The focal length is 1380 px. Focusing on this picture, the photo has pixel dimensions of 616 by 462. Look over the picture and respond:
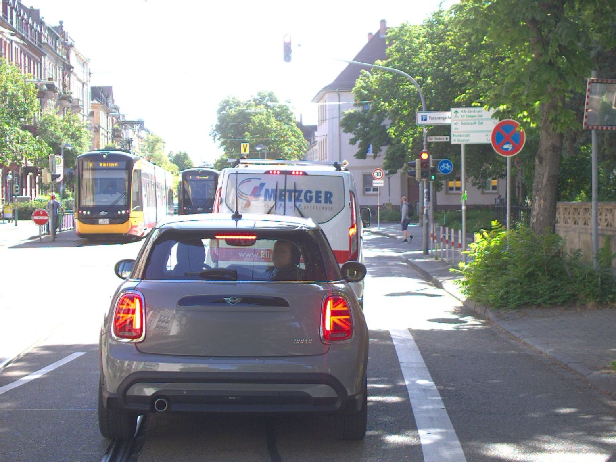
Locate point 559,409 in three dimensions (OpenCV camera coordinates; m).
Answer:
(1.97, 1.39, 10.86)

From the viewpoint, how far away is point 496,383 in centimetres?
1227

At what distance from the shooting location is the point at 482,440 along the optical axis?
9226mm

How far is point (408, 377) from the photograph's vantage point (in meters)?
12.5

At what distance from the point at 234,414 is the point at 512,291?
1250 cm

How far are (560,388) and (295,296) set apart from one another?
14.5ft

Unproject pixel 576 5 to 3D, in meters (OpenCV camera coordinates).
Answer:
(4.06, -3.39, 20.95)

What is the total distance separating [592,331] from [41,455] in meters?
10.1

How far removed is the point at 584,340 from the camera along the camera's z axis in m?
16.3

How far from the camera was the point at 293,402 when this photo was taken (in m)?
8.21

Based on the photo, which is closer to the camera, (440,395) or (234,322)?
(234,322)

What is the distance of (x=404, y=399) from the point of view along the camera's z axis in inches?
433

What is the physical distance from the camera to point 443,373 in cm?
1294

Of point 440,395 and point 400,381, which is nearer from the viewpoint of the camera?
point 440,395

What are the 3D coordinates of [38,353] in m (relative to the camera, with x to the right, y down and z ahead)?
(-2.73, 1.23, 13.95)

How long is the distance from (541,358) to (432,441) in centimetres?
591

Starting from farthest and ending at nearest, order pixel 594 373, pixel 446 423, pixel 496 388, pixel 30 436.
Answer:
pixel 594 373, pixel 496 388, pixel 446 423, pixel 30 436

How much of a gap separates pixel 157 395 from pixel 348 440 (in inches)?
49.7

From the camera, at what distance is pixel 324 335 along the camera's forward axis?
27.5 ft

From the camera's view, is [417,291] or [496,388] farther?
[417,291]

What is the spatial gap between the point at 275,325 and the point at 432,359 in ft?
19.0

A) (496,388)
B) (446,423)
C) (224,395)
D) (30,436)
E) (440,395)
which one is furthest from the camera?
(496,388)

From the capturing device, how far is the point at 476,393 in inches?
458
